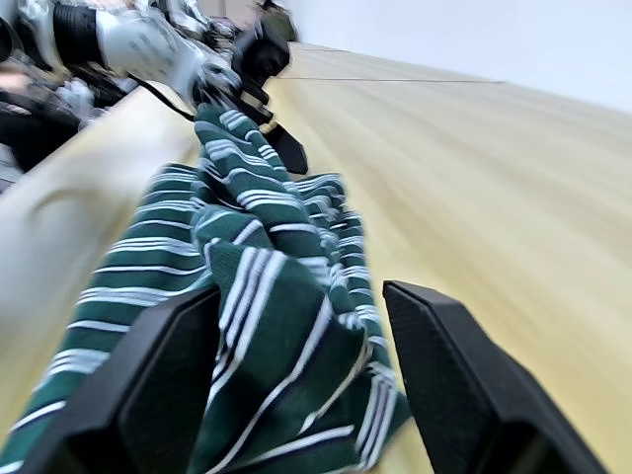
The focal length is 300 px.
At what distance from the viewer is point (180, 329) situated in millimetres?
70

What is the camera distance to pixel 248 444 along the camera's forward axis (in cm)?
9.2

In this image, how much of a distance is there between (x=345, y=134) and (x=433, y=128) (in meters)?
0.14

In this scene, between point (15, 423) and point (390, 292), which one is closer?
point (390, 292)

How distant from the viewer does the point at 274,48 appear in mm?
316

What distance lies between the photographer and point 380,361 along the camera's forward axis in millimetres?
119

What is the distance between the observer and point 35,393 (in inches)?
4.74

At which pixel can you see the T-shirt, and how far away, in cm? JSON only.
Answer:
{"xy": [268, 327], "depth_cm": 8.6}

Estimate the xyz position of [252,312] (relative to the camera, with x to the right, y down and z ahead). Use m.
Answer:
(-0.018, 0.016, 0.084)

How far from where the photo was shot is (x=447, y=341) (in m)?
0.06

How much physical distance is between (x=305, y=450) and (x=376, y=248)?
0.499 feet

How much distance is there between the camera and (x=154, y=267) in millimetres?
175

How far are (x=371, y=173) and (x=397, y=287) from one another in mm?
270

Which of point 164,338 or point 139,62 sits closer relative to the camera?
point 164,338

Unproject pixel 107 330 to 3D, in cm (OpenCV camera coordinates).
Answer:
(-9.9, 3.6, 14.3)

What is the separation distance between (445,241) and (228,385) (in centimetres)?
19.9

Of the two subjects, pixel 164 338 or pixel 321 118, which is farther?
pixel 321 118

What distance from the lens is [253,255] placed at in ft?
0.29
